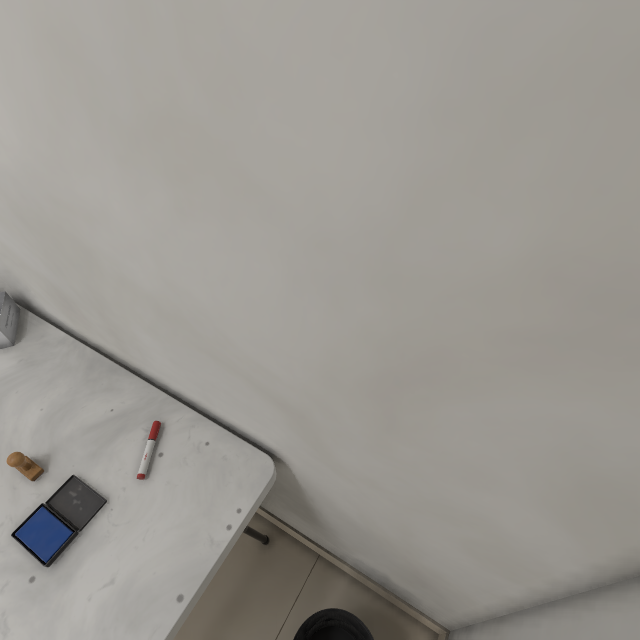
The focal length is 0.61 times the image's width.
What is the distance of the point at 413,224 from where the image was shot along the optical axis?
0.32 meters

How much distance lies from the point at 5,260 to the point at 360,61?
1.14m

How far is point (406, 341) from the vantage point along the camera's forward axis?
0.42 metres

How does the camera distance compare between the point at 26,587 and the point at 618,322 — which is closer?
the point at 618,322

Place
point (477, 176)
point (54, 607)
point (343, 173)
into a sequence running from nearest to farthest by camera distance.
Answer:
point (477, 176), point (343, 173), point (54, 607)

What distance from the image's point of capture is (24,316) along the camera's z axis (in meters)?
1.21

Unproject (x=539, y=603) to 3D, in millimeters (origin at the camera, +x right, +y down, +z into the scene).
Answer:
(390, 504, 711)

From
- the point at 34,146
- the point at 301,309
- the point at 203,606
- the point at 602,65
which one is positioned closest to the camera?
the point at 602,65

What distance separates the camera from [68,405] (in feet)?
3.32

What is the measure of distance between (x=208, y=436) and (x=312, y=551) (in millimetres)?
782

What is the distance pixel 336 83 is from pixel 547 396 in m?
0.32

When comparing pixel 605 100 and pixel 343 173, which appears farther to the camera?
pixel 343 173

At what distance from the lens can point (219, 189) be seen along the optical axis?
1.361ft

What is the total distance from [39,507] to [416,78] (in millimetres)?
1034

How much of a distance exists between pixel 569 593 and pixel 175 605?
67.3 centimetres

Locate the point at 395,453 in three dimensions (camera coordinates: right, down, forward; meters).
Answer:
(0.115, 0.204, 0.610)

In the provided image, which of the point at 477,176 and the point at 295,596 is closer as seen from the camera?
the point at 477,176

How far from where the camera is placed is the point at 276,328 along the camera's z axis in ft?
1.79

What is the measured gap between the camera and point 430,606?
1.14 metres

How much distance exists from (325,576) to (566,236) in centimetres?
148.4

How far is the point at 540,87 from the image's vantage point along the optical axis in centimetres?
22.0

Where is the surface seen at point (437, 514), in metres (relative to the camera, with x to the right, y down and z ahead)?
(0.200, 0.332, 0.682)

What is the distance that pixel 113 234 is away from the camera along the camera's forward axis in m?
0.61
